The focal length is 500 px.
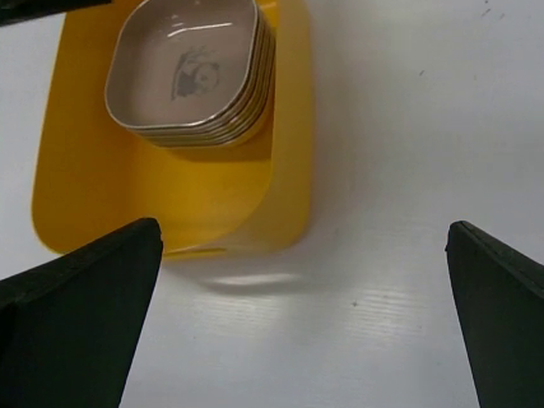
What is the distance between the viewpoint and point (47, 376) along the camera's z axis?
0.097 metres

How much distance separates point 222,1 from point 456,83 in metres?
0.230

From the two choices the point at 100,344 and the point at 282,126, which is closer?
the point at 100,344

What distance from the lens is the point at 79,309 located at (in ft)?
0.351

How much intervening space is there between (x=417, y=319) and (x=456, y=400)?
6.1 centimetres

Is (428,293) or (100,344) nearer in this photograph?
(100,344)

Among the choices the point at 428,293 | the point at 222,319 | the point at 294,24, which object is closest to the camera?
the point at 428,293

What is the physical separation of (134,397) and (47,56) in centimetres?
42.4

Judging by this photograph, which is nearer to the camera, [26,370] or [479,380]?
[26,370]

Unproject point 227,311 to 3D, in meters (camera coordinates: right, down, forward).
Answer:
(-0.037, 0.092, 0.441)

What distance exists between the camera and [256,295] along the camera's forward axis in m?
0.435

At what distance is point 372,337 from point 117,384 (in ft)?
0.950

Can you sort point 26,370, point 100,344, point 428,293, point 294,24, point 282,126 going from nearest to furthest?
point 26,370 → point 100,344 → point 282,126 → point 428,293 → point 294,24

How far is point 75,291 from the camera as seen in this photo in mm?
105

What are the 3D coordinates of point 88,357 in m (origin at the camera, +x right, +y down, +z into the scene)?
(-0.038, 0.032, 0.111)

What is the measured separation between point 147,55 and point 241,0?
111 millimetres

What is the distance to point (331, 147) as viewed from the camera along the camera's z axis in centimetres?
44.5

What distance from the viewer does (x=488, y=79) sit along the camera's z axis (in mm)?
405

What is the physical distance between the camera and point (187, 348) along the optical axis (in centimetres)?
44.6

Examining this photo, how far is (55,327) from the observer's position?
9.8cm

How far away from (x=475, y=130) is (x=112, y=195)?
0.330 meters

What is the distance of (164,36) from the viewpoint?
1.637ft

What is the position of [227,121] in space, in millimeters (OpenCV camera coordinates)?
(-36, -68, 416)
